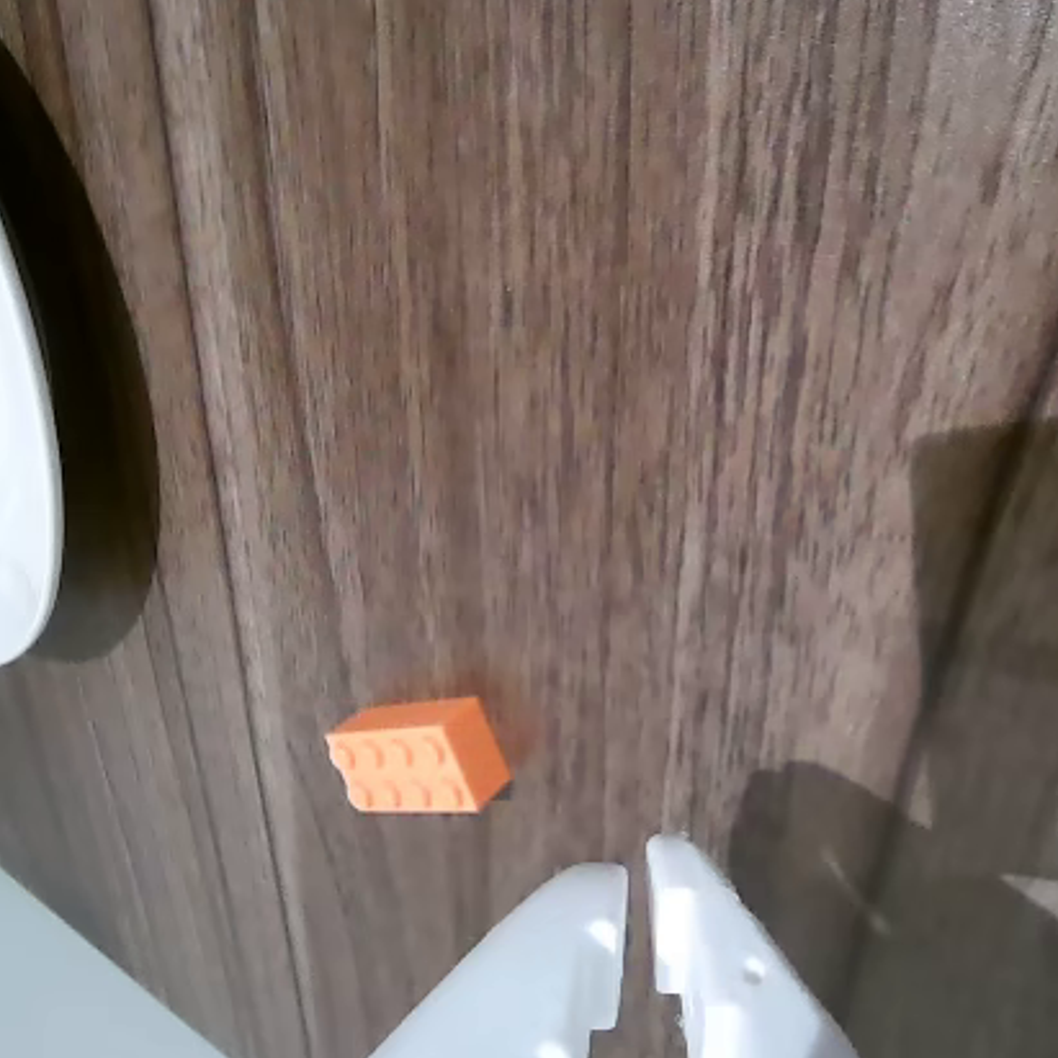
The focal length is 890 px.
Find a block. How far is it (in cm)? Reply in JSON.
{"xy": [410, 755], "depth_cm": 16.4}
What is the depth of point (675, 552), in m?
0.129
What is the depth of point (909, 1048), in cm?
13.4
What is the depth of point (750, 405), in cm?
11.4
